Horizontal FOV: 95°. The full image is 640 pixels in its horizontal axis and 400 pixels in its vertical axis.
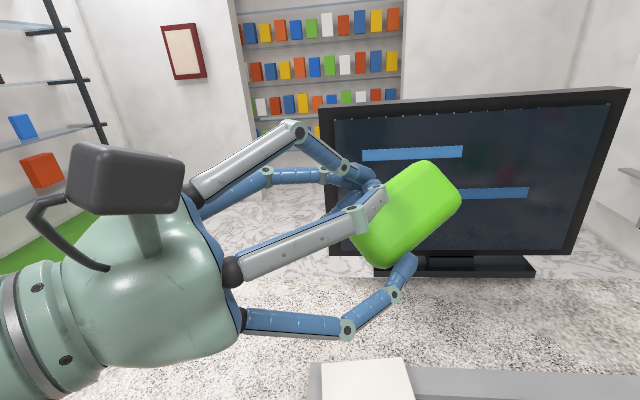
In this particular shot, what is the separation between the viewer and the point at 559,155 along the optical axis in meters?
0.723

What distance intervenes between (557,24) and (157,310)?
3.742 metres

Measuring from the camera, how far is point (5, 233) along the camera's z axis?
223.2cm

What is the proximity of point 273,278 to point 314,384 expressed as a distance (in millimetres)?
406

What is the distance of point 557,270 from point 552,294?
1.852 metres

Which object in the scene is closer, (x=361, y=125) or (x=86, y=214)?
(x=361, y=125)

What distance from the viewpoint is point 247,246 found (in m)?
2.851

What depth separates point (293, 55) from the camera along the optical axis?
3.489 metres

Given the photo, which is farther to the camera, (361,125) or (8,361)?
(361,125)

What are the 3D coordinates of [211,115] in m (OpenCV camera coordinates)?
(-1.235, -0.962, 3.327)

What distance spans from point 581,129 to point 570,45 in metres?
2.927

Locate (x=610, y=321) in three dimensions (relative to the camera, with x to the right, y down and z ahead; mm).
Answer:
(724, 303, 728)

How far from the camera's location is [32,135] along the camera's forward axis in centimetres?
220.4

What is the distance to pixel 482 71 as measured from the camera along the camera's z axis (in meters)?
2.872

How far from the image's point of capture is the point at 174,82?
126.15 inches

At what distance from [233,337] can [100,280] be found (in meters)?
0.063

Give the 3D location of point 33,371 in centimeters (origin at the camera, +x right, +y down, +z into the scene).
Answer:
(-10.4, 6.2, 10.6)

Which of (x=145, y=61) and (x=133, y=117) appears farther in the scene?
(x=133, y=117)

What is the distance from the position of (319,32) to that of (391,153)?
3.168 m

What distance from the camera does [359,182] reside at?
228 mm

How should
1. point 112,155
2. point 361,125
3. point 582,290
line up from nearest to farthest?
point 112,155 → point 361,125 → point 582,290

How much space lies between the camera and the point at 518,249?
0.850m

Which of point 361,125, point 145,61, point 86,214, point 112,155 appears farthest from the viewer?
point 145,61
